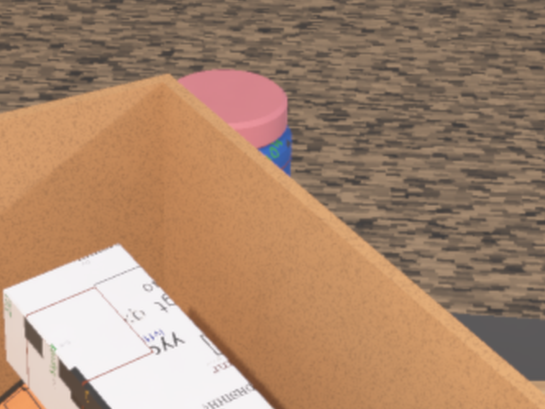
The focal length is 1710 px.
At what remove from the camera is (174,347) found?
0.588m

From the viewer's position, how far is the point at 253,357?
0.697 meters

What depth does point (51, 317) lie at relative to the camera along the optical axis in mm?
595

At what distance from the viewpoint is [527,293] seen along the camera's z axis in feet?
8.561

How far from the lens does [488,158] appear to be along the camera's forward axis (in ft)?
9.735

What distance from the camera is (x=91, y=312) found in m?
0.599

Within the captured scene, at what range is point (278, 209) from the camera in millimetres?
645

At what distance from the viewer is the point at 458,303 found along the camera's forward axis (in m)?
2.581
